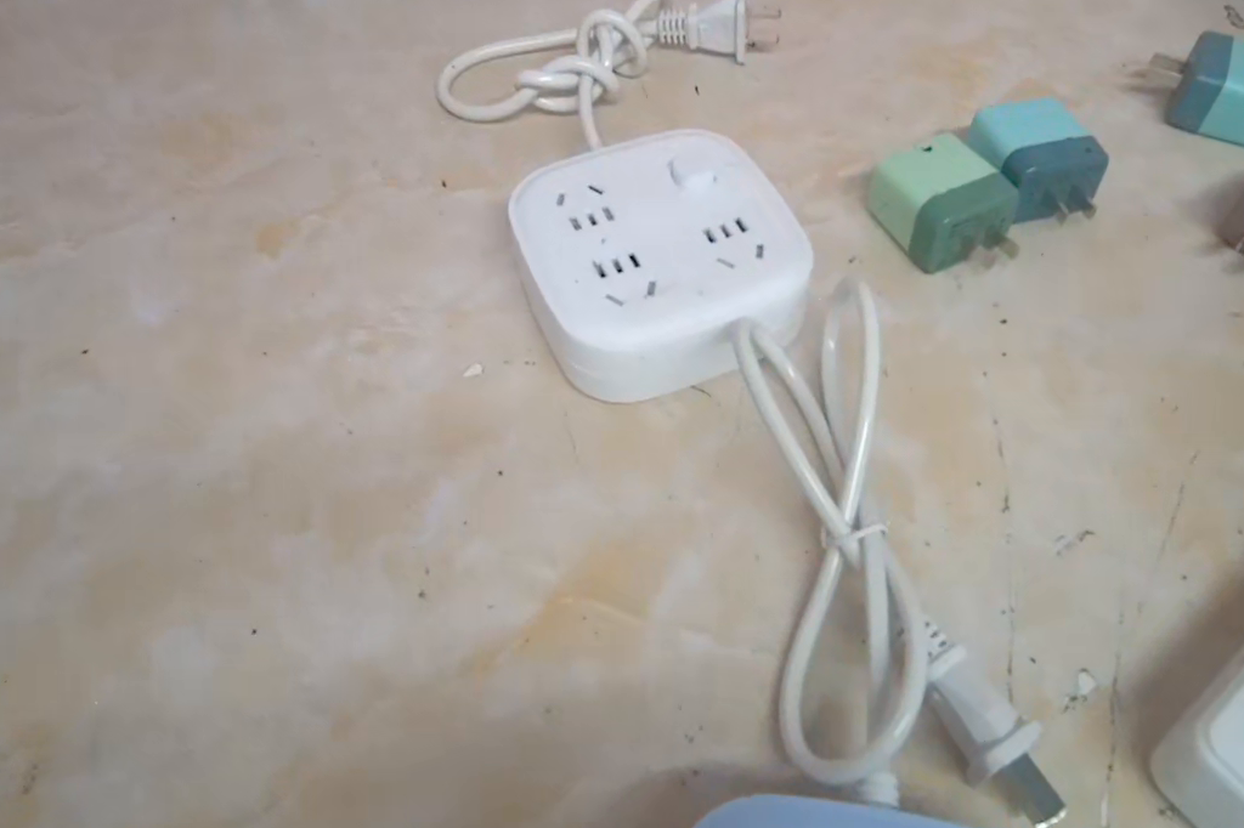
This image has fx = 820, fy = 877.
**Question:** If the gripper fingers can only open to 0.07 meters, is the teal-based plug near <942, 199> too wide to fit between them? Yes or no?
**Answer:** No

**Question:** In which direction, left or right, would the teal plug near <1032, 139> need to slide to be horizontally centred in this wrist-camera image?
**Answer:** Left

**Question:** the spot where the teal plug near <1032, 139> is: what camera-relative move (left/right, up/down, forward/back) gets the teal-based plug near <942, 199> there? [meters] Round it.
**Answer:** Right by 0.04 meters, up by 0.03 meters, forward by 0.02 meters

